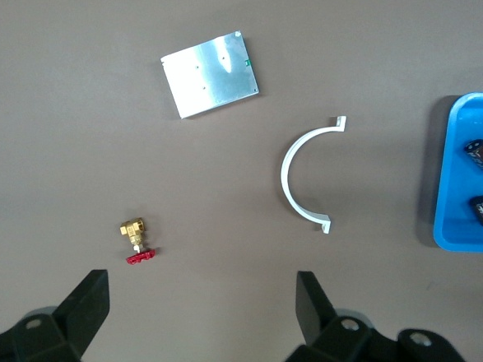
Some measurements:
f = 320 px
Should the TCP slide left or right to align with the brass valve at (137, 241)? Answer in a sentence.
The lateral correction needed for the brass valve at (137, 241) is to the left.
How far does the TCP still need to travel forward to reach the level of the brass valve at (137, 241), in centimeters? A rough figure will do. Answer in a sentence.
The forward offset of the brass valve at (137, 241) from the gripper's fingertips along the gripper's axis is 39 centimeters.
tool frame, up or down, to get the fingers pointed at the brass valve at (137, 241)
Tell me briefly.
It's down.
